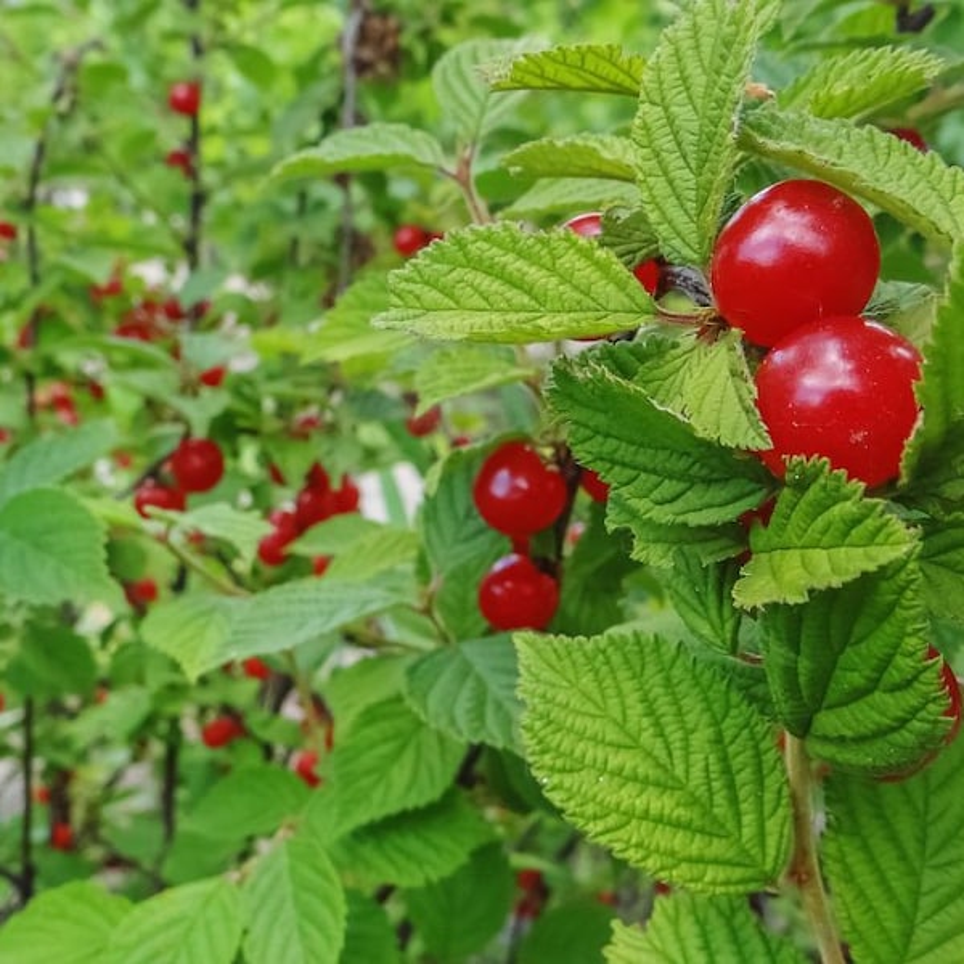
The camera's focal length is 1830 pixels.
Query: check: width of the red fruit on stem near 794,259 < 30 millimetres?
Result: yep
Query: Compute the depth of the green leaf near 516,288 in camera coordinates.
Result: 145 millimetres
